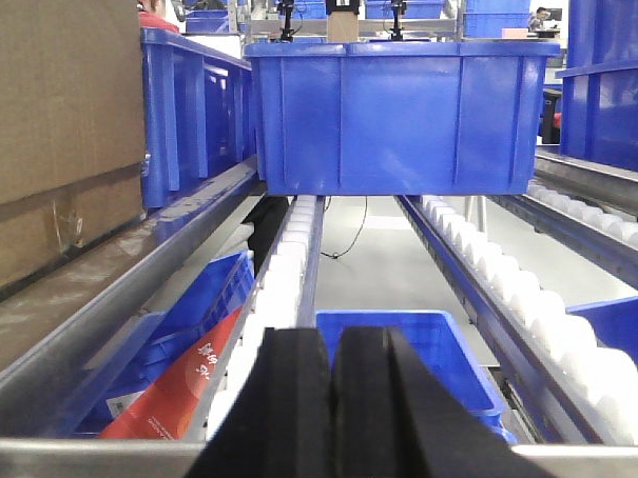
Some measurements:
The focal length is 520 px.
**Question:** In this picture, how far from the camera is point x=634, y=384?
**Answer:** about 8.7 inches

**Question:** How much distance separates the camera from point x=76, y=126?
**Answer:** about 14.0 inches

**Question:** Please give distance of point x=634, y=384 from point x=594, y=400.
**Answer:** about 0.8 inches

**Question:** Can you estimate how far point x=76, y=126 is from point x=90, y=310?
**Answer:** about 5.6 inches

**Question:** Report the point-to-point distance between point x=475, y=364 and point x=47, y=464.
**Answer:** about 32.7 inches

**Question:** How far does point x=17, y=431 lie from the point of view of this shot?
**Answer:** about 8.9 inches

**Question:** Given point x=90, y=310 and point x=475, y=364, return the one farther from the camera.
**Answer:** point x=475, y=364

